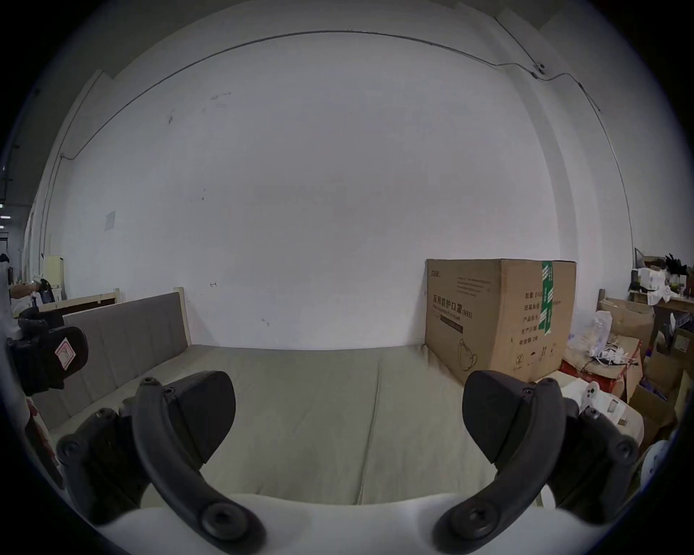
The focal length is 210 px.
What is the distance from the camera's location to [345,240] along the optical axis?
1088 mm

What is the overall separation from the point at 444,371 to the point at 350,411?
18.33 inches

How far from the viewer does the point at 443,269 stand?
3.000ft

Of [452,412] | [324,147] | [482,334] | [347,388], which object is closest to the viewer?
[452,412]

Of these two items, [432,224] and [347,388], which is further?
[432,224]

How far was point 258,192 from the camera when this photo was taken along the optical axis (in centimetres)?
104.9

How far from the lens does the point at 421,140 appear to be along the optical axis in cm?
104.5

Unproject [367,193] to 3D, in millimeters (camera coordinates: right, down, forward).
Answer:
(116, -467, 1072)

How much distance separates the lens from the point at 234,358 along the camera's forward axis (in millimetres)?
936

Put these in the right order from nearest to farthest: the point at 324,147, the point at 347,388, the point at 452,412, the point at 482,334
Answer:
the point at 452,412, the point at 482,334, the point at 347,388, the point at 324,147

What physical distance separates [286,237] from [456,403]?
42.96 inches

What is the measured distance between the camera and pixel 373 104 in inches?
40.10

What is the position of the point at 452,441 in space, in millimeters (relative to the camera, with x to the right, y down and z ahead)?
(287, 444, 393)

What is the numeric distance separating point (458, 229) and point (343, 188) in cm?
72.6

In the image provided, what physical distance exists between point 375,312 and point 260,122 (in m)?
1.41

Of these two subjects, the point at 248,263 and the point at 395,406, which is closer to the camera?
the point at 395,406

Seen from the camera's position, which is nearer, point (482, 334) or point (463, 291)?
point (482, 334)

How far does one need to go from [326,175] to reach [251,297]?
0.81 metres

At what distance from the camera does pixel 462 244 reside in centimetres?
111.0

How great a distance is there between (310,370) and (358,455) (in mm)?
514

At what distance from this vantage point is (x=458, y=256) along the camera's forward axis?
1113 millimetres

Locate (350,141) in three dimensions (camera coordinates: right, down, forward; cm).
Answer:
(1.9, -80.5, 104.2)

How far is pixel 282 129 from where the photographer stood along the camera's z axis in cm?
102.1
